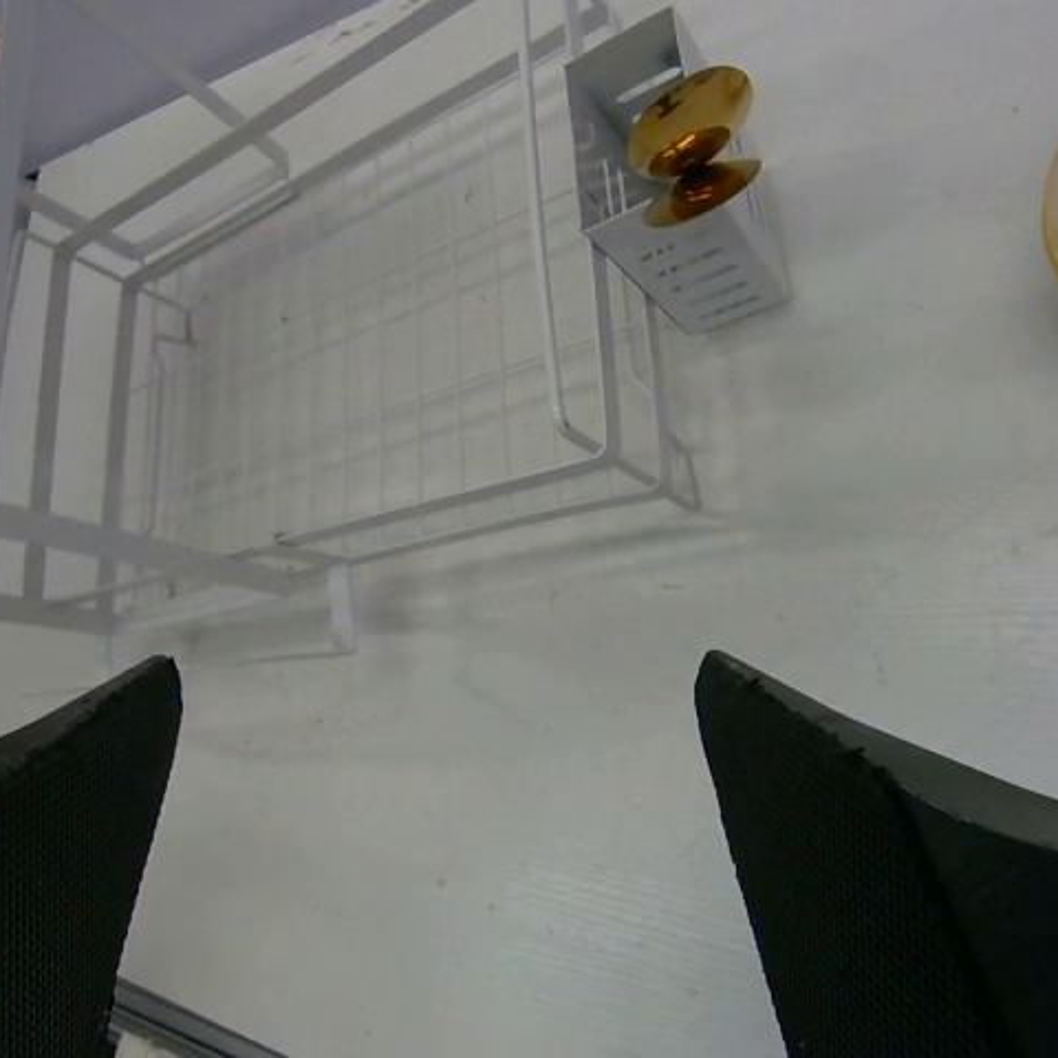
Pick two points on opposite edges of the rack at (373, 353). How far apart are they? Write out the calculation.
Actual span ≈ 32.0 cm
Opposite edges: (213, 89), (213, 611)
Apparent span = 611 - 89 = 522 px
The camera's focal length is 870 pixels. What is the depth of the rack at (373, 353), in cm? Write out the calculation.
Depth = focal length · actual span / apparent span = 870 · 32.0 / 522 = 53.3 cm
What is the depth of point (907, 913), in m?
0.08
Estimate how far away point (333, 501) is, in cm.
54.2
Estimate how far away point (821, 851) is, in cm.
9.9
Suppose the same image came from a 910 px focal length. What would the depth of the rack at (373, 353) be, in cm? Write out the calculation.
Depth = focal length · actual span / apparent span = 910 · 32.0 / 522 = 55.8 cm
